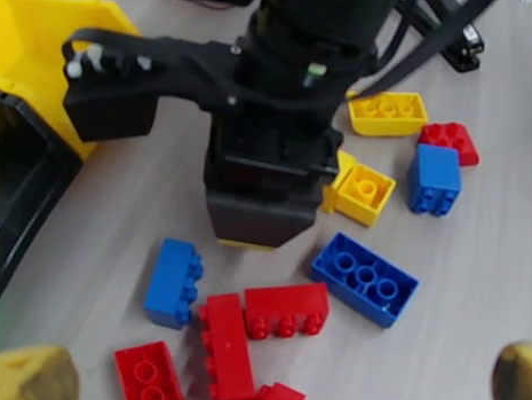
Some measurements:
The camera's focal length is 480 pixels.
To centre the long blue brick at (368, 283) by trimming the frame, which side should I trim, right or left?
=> left
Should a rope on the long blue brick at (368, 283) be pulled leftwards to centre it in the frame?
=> yes
